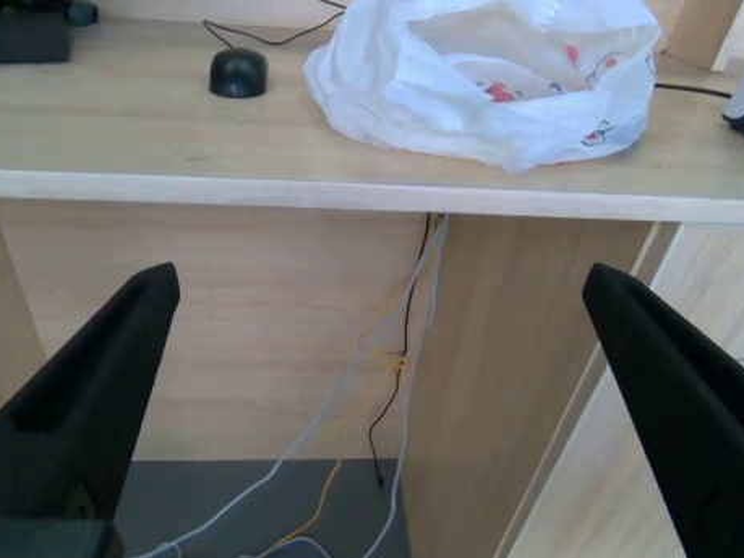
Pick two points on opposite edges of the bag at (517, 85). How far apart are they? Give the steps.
True size ~ 29.7 cm
Edges: (308, 85), (654, 85)
Apparent size = 654 - 308 = 346 px
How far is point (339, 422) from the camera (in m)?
1.228
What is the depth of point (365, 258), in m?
0.960
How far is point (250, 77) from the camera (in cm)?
49.1
